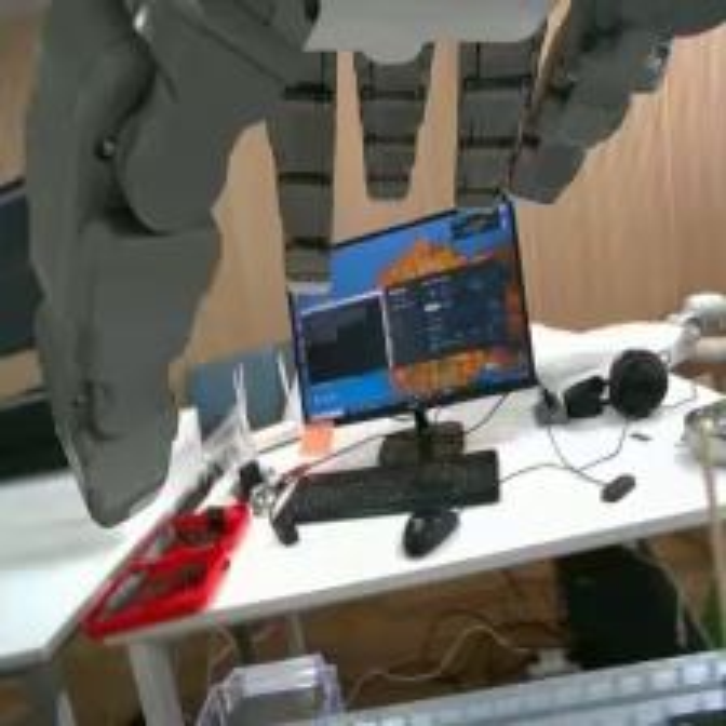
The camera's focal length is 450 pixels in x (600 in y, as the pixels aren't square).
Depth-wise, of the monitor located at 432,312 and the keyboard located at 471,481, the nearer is the keyboard.
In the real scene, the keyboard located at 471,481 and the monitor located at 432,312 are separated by 316 mm, point to point.
